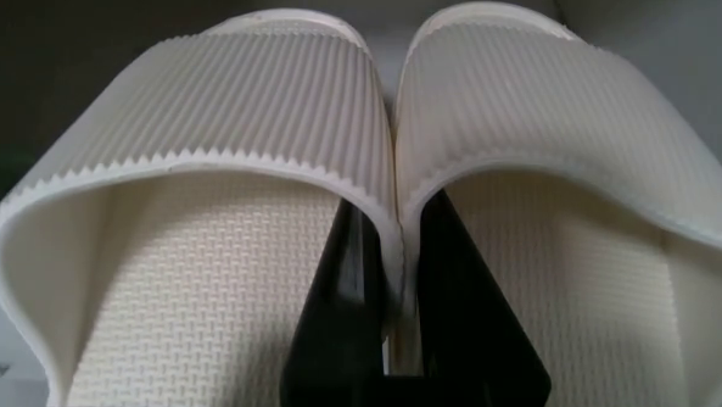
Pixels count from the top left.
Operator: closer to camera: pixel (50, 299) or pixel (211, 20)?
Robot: pixel (50, 299)
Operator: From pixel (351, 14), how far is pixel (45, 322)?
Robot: approx. 0.255 m
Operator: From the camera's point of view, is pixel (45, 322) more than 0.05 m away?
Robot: yes
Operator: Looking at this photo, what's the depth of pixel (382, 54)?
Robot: approx. 0.257 m
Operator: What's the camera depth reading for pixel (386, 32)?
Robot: approx. 0.269 m
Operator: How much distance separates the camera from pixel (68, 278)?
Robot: approx. 0.117 m
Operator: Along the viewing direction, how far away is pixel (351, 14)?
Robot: approx. 0.283 m
